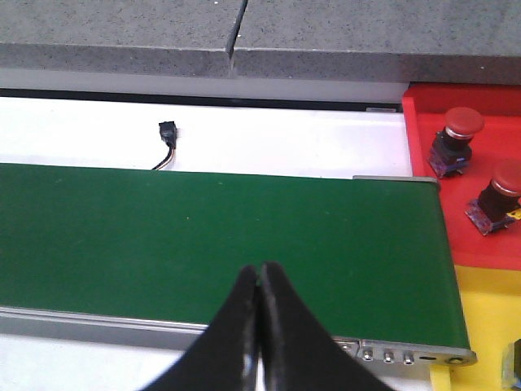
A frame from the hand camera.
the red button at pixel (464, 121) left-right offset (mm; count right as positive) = 201
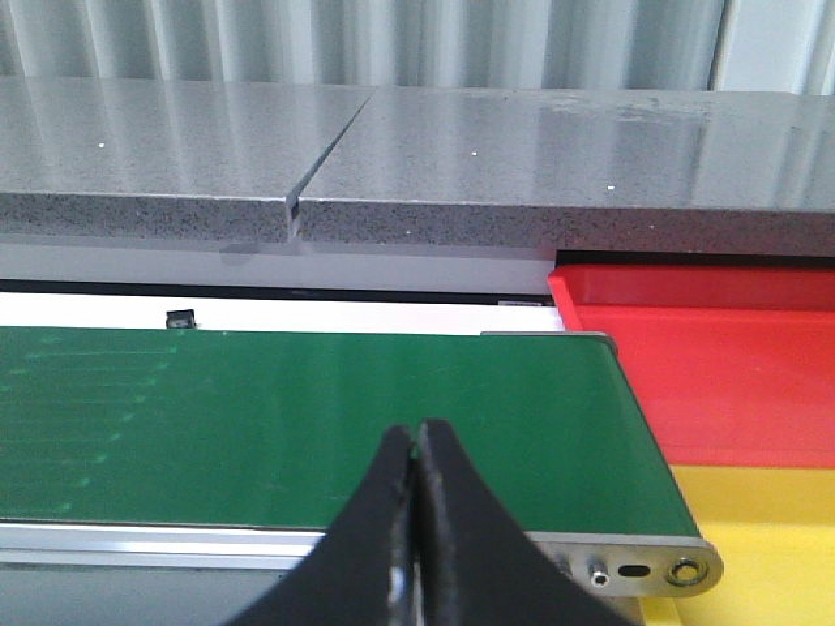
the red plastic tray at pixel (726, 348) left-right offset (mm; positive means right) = 234
